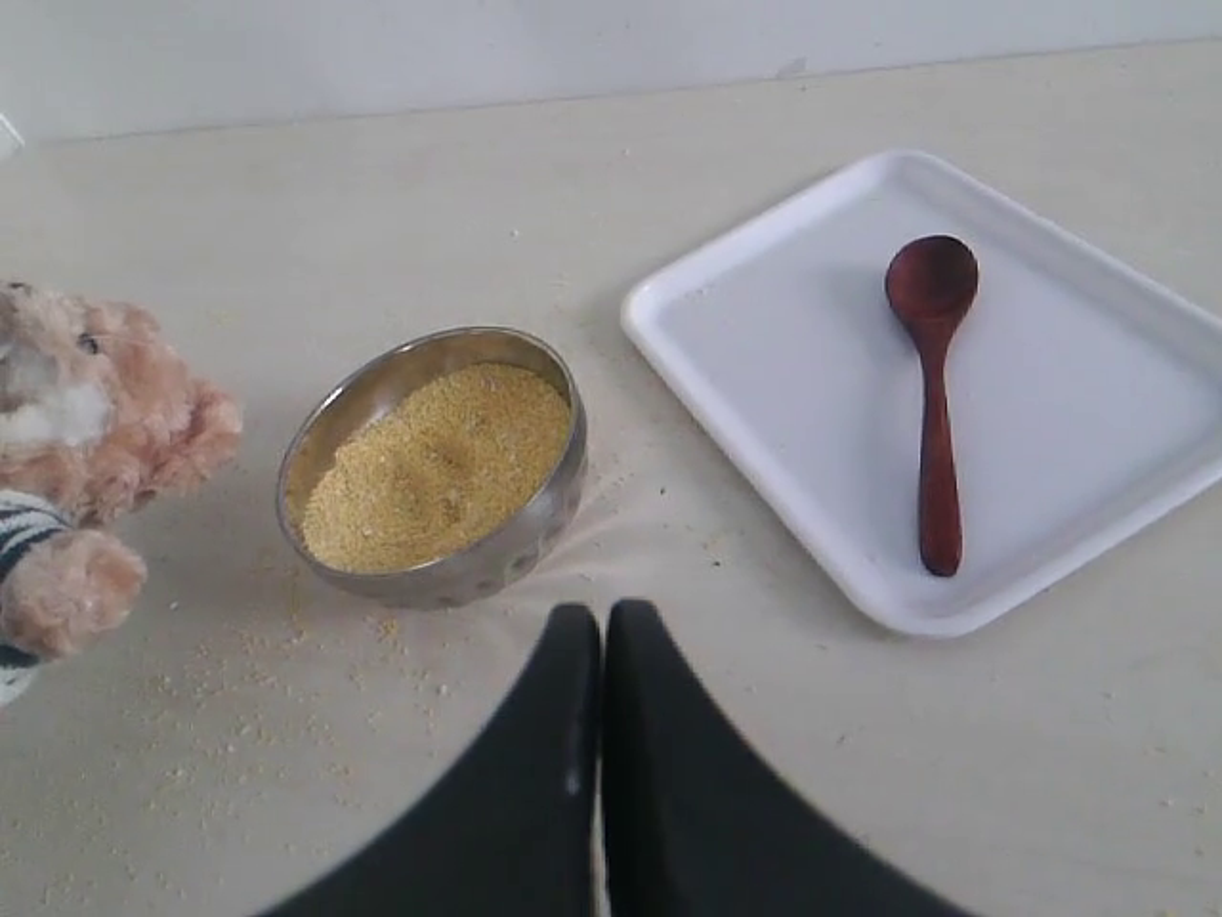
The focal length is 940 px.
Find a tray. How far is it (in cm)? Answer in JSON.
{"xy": [1083, 373], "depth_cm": 40.7}
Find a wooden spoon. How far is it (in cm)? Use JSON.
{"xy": [930, 276], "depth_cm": 45.0}
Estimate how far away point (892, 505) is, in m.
0.389
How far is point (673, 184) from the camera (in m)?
0.594
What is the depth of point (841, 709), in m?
0.340
